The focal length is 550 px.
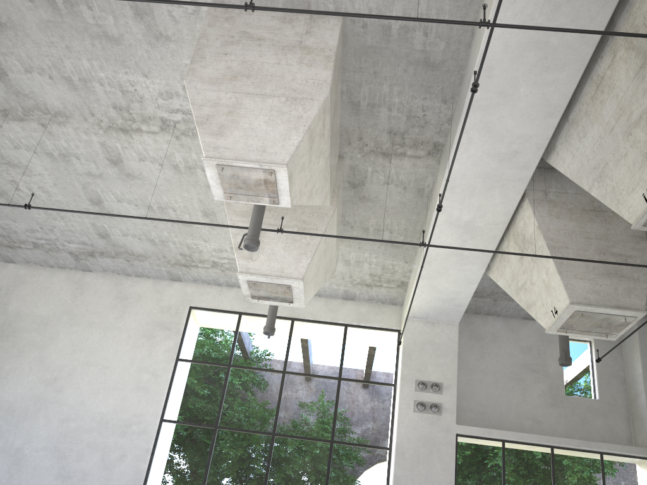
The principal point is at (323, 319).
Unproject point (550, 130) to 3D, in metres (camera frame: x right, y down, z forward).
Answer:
(3.40, -2.83, 8.30)

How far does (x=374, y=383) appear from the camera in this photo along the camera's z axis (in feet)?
47.9

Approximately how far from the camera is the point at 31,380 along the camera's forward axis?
14744mm

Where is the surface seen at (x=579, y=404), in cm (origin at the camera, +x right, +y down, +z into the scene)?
(661, 219, 1432)

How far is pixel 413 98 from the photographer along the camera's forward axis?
904cm

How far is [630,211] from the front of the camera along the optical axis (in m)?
7.20

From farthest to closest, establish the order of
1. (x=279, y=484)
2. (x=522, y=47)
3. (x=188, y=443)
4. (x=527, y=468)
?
(x=527, y=468), (x=188, y=443), (x=279, y=484), (x=522, y=47)

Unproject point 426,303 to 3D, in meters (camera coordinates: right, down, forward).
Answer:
(2.55, -0.40, 13.69)

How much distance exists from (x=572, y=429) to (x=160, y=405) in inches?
415

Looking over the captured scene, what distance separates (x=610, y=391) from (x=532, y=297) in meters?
6.05

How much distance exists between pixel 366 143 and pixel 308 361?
23.4 meters

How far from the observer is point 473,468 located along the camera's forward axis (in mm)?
31396

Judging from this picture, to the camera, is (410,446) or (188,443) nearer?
(410,446)

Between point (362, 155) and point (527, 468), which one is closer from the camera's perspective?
point (362, 155)

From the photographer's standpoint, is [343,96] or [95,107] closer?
[343,96]

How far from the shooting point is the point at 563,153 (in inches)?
335

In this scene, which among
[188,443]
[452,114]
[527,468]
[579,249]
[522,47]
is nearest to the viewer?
[522,47]

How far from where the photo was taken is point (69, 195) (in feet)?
42.0

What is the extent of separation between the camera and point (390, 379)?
35.5m

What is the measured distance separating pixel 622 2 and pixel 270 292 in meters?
6.44

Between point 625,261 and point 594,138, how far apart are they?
8.20ft

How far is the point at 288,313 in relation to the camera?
15.5 meters

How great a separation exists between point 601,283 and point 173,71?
7.84m
